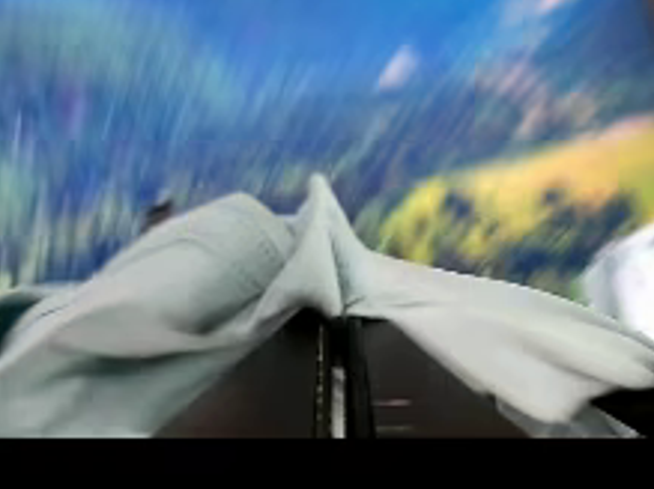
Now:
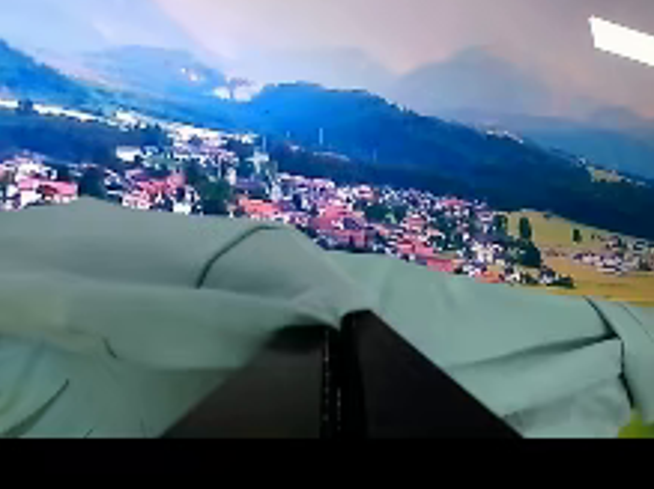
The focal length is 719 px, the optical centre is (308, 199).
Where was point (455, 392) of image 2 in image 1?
on the gripper
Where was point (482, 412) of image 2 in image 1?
on the gripper
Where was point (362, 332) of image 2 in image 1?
on the gripper
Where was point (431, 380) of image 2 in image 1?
on the gripper
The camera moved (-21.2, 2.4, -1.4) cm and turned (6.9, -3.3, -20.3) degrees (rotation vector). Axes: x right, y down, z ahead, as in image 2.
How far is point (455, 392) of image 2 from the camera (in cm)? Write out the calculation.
Same point in image 1: it moves with the camera, so can't triangulate
Depth ≈ 12.6 cm
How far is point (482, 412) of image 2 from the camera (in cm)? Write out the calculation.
Same point in image 1: it moves with the camera, so can't triangulate
Depth ≈ 12.0 cm
